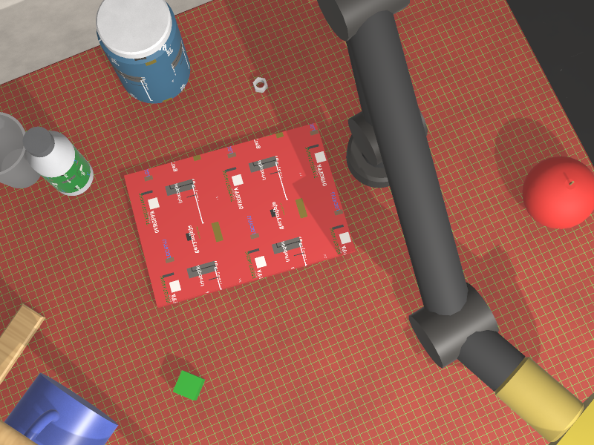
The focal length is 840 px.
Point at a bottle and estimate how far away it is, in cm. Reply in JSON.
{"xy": [58, 161], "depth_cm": 91.5}
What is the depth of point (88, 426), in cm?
77.0
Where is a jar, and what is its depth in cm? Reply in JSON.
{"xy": [144, 47], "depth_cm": 90.2}
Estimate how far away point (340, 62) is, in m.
1.056
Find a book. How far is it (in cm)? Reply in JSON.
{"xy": [237, 214], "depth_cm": 100.5}
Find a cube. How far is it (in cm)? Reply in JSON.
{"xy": [188, 385], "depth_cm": 94.9}
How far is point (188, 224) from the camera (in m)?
1.003
